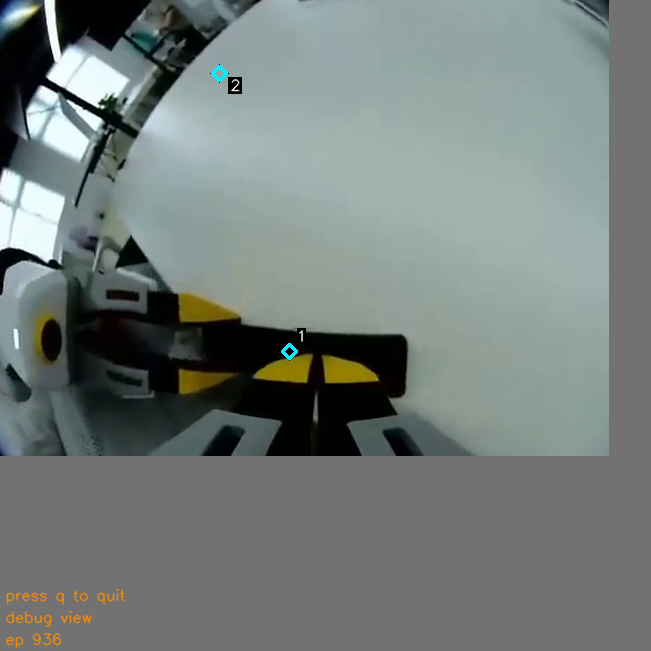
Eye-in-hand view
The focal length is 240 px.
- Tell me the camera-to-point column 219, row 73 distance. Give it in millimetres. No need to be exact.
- Maybe 395 mm.
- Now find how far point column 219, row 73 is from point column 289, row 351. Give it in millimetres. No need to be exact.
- It comes to 502 mm.
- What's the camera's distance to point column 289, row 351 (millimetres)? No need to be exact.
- Close to 129 mm.
